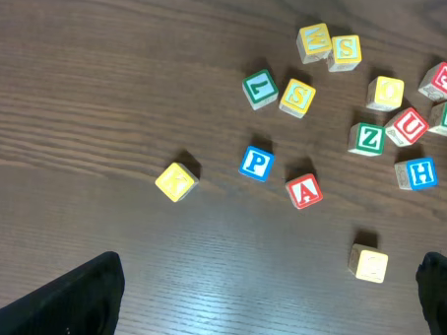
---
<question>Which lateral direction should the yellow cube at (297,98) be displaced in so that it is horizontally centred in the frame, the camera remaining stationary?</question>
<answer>left</answer>
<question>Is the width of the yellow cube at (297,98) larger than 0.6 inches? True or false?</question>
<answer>True.</answer>
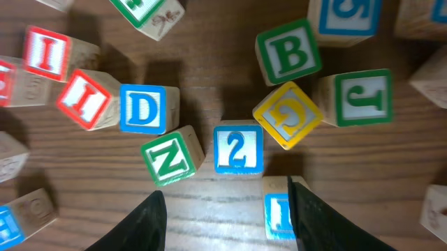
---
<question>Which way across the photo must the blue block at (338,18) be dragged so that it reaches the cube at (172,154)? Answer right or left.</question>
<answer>left</answer>
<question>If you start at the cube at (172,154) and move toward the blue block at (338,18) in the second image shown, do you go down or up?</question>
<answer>up</answer>
